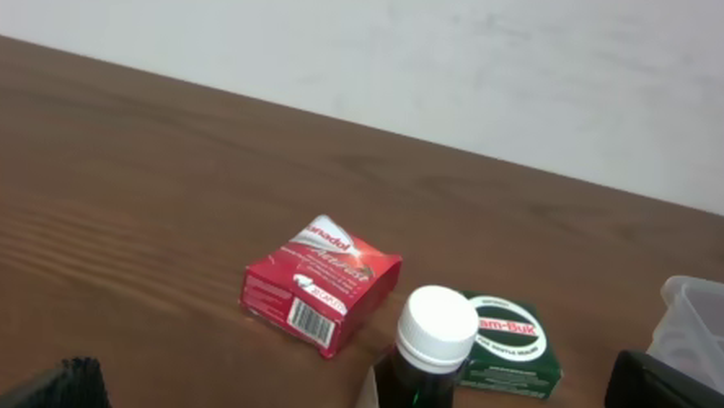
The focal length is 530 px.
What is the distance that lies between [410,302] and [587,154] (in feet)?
1.56

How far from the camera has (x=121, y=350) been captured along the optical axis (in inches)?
11.49

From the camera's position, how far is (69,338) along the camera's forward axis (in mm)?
290

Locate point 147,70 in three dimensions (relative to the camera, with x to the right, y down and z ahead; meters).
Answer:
(-0.255, -0.158, 0.618)

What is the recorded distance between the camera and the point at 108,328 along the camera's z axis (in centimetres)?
30.2

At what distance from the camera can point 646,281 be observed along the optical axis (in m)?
0.48

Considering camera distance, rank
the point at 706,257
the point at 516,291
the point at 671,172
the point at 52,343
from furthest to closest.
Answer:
1. the point at 671,172
2. the point at 706,257
3. the point at 516,291
4. the point at 52,343

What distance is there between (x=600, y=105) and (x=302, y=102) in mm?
331

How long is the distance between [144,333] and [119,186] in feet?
0.52

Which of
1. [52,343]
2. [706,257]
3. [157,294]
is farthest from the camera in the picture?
[706,257]

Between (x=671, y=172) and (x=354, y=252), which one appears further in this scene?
(x=671, y=172)

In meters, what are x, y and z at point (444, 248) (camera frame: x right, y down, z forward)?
(0.069, 0.037, 0.448)

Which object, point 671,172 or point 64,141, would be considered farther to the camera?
point 671,172

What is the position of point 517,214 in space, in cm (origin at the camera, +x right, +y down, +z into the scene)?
(15.2, 1.0, 52.5)

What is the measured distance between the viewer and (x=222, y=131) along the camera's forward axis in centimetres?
53.4

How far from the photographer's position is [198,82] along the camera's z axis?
0.62 m

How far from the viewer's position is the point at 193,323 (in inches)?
12.62

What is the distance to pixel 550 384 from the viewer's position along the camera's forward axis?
327mm

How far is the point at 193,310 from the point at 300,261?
0.07 m

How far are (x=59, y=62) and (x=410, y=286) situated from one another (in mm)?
480

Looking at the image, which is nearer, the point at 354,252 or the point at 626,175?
the point at 354,252

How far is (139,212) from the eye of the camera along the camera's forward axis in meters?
0.40

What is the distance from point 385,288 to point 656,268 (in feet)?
0.95
